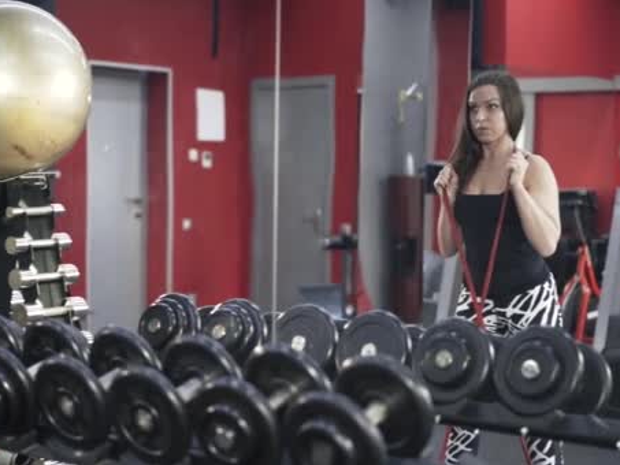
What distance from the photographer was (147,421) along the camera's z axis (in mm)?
1580

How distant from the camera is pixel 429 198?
4221 mm

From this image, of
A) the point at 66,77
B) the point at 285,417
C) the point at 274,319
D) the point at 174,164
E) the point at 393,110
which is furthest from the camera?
the point at 174,164

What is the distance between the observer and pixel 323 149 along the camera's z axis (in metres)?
5.48

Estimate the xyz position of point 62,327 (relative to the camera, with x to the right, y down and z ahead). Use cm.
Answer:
(-46, 18, 191)

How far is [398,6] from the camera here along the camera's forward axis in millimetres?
3707

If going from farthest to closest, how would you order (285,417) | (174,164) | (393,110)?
(174,164) → (393,110) → (285,417)

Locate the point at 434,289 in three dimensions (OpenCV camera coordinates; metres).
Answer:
(0.50, 0.23, 4.17)

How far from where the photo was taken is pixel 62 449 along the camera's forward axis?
1.73m

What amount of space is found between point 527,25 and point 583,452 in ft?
7.90

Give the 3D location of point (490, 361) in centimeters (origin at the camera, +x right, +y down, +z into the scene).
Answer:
(33, 24, 191)

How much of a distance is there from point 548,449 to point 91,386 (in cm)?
98

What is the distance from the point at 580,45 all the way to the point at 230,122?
191 cm

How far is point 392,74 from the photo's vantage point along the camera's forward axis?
377 cm

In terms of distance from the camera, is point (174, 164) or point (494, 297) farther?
point (174, 164)

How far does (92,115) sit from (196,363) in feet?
11.2

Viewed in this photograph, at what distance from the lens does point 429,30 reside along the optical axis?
3758mm

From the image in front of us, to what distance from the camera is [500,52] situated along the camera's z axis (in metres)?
4.86

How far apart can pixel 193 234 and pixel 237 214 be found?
393mm

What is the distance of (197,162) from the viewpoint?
5422 mm

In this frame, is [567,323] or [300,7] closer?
[567,323]

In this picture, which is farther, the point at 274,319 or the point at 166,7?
the point at 166,7

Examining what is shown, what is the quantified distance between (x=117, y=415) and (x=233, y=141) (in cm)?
413
